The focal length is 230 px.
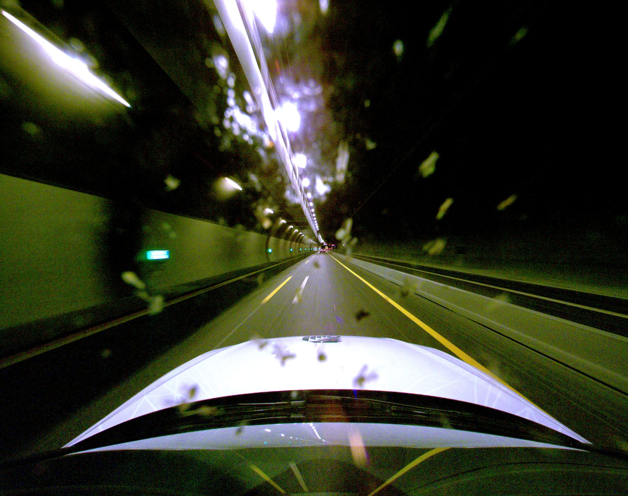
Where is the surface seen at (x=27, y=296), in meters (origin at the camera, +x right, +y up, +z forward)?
(-6.20, -1.04, 5.00)

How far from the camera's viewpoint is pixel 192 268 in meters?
11.5

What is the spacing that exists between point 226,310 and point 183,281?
5926 millimetres

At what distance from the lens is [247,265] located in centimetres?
1951

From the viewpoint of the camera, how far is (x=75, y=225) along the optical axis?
19.9 ft

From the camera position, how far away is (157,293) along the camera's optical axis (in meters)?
8.18

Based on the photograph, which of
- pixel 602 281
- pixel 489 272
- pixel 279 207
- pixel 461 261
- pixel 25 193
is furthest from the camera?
pixel 279 207

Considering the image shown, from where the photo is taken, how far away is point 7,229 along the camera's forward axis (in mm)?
4755

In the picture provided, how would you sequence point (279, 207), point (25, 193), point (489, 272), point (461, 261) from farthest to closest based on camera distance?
point (279, 207) → point (461, 261) → point (489, 272) → point (25, 193)

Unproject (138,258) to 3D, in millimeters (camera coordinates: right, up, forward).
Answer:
(-6297, -398, 8235)

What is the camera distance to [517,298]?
6878 mm

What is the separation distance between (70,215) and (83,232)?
573mm

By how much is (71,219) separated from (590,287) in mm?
15708

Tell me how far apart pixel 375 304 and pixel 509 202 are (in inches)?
439

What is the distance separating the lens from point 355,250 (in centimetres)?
7267

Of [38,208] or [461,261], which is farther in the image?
[461,261]

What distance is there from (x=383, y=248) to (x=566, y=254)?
97.3 ft

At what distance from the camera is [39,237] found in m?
5.31

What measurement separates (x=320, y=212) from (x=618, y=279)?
35.2 meters

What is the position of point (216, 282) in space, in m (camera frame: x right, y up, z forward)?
(-4.78, -1.65, 11.03)

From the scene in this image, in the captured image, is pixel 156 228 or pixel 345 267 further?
pixel 345 267

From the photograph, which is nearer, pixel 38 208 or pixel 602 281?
pixel 38 208

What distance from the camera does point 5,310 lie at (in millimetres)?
4631
